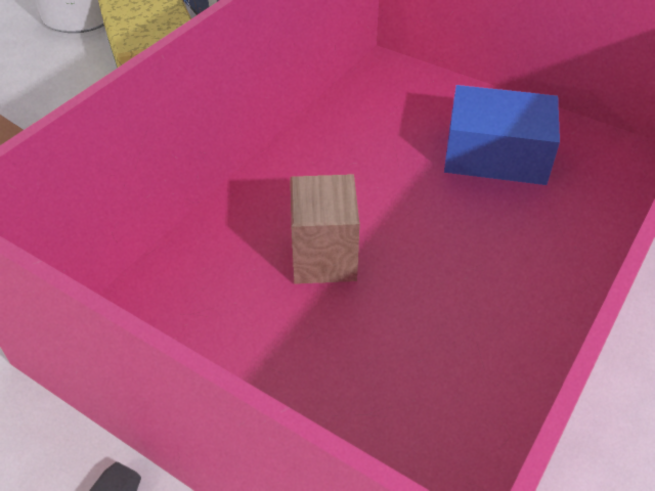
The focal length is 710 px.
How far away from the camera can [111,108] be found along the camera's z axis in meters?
0.358

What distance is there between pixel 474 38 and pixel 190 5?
256 mm

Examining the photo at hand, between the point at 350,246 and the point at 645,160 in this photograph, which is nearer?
the point at 350,246

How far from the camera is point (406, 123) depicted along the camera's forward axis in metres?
0.517

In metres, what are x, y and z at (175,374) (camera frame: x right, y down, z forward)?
(-0.053, 0.045, 0.249)

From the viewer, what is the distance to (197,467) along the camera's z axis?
30.6 cm

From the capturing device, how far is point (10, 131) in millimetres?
490

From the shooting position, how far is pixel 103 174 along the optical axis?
1.223 feet

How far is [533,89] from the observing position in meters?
0.532

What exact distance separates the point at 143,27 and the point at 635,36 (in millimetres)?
350

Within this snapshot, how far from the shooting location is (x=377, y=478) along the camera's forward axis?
0.694 feet

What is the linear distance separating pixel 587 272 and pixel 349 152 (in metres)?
0.176

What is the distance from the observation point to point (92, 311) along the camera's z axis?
0.838 ft

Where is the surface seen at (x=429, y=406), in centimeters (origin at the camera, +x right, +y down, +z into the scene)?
(5.1, 8.1, 36.0)

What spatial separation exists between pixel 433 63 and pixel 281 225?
21.2cm

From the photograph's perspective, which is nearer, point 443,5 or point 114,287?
point 114,287

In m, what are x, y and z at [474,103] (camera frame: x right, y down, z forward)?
(0.097, -0.094, 0.473)

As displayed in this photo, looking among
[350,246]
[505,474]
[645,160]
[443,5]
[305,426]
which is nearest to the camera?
[305,426]

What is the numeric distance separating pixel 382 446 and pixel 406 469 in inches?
0.63

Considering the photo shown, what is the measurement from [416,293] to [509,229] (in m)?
0.080

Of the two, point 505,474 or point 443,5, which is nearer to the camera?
point 505,474

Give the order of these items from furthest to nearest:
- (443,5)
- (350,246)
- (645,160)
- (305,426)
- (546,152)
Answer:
(443,5) → (645,160) → (546,152) → (350,246) → (305,426)

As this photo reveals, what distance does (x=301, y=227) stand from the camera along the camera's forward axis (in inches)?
14.92
